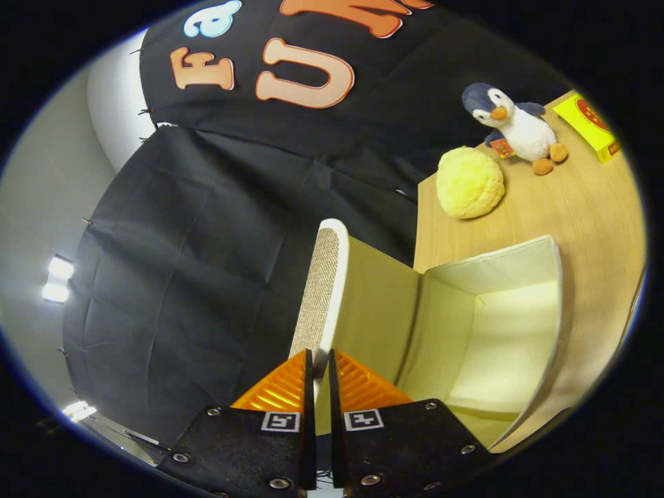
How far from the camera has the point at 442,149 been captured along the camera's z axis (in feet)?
2.26

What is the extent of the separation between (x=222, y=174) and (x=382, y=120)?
2.201ft

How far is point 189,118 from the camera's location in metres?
0.74

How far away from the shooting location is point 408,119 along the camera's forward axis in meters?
0.59

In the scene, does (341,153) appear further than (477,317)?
Yes

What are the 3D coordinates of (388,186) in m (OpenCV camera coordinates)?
(0.251, -0.317, 0.949)

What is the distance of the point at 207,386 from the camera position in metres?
0.60

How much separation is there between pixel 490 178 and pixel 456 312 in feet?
0.92

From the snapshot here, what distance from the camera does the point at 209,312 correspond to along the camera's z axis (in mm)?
694

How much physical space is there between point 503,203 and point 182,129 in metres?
1.29

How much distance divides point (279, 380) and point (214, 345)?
757 mm

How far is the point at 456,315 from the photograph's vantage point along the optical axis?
0.30m

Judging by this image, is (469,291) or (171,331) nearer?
(469,291)

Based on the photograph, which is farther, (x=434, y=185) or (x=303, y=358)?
(x=434, y=185)

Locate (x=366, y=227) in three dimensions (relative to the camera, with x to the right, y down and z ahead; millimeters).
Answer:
(152, -105, 973)

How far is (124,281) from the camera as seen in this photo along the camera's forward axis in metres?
0.58

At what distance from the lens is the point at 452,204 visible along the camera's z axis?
40.2 centimetres

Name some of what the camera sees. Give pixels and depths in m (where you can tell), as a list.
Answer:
- yellow carton (588, 126)
- toy penguin (516, 128)
- box lid (322, 290)
- storage box (547, 311)
- wooden table (585, 207)
- fluffy yellow ball (469, 182): 0.350 m
